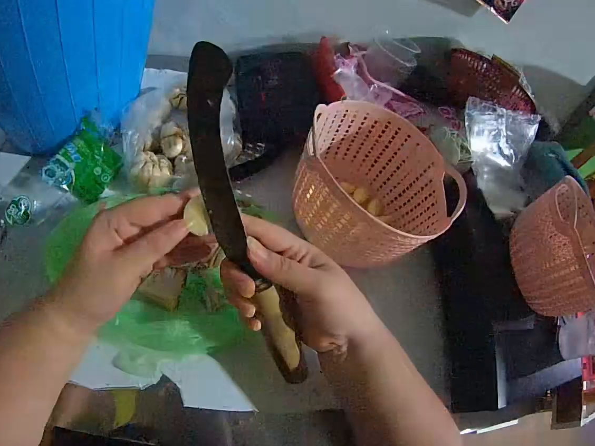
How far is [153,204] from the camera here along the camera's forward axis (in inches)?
8.40

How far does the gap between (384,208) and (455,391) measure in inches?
10.67

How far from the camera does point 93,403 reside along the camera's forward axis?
232 millimetres

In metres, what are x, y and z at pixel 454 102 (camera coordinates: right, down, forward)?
(0.255, -0.197, 0.451)

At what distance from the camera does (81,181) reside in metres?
0.314

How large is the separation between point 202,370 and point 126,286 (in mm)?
135

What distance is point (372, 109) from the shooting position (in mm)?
379

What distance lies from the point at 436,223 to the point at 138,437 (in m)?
0.392

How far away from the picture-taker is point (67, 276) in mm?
187

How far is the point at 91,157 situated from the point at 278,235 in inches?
9.82

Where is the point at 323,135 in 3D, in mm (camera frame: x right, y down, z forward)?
(35, -110, 400)

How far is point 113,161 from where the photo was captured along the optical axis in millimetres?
334

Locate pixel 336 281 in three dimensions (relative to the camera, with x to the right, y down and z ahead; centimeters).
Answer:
(2.9, 4.3, 23.6)

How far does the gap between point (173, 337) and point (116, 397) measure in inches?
3.61

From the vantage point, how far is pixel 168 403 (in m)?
0.253

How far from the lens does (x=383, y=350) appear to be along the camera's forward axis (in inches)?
9.76

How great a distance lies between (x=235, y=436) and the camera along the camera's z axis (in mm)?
249
